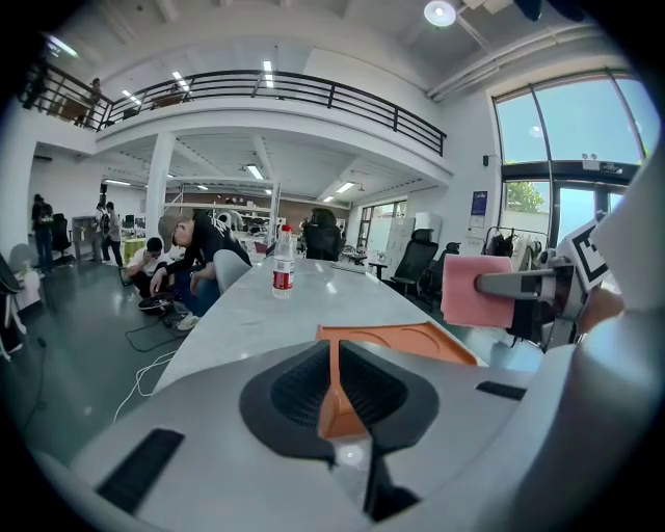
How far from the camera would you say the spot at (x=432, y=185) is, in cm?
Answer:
Somewhere near 293.3cm.
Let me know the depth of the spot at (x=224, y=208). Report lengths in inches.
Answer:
I'd say 80.3in.
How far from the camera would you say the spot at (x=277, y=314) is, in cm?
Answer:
38.8cm from the camera.
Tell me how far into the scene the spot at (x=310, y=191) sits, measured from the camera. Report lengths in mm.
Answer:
I'd say 5196mm.
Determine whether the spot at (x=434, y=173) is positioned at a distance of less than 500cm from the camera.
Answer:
yes
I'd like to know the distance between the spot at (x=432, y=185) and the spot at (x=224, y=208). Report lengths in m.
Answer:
Straight line: 4.078m.
